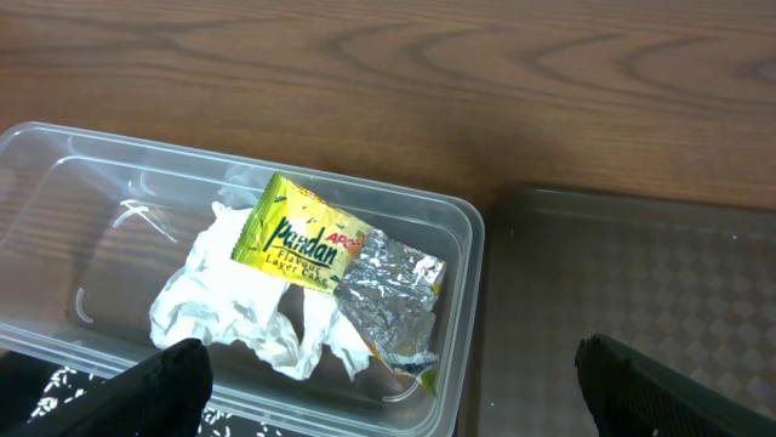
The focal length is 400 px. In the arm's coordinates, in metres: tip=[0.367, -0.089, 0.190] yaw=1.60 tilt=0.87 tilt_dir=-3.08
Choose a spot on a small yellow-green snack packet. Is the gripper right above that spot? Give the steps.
Small yellow-green snack packet: pixel (300, 242)
Where the gripper would land: (398, 380)
Gap right in the picture: about -0.059 m
Gap up in the picture: about 0.077 m
Picture right, in the arm's axes = (cos(yaw), sin(yaw)) = (cos(1.60), sin(1.60)) = (-0.029, 1.000)
Picture up, in the arm's axes = (-sin(yaw), cos(yaw)) = (-1.000, -0.029)
Move = gap right * picture right + gap up * picture up = -0.059 * (-0.029, 1.000) + 0.077 * (-1.000, -0.029) = (-0.075, -0.061) m
New position = tip + move = (0.367, -0.089) + (-0.075, -0.061) = (0.292, -0.150) m
Length of the move = sqrt((-0.075)^2 + (-0.061)^2) = 0.097 m
Lined up (within 0.02 m)? 0.097 >= 0.02, so no
